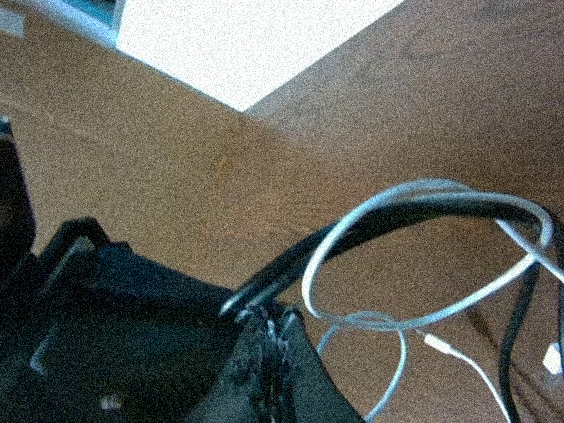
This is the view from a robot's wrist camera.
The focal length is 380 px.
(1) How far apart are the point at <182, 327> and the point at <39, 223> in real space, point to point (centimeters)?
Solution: 84.1
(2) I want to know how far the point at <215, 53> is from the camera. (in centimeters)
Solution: 80.9
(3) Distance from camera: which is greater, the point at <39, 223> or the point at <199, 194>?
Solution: point at <199, 194>
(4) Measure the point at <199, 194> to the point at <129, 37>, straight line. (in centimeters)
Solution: 39.9
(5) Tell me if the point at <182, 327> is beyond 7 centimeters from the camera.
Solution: Yes
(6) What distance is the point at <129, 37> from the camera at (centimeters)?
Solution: 84.6
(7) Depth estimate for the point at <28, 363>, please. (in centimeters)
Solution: 10.4
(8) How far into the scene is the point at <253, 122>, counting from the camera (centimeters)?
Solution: 92.5
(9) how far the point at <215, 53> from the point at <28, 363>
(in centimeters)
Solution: 80.5
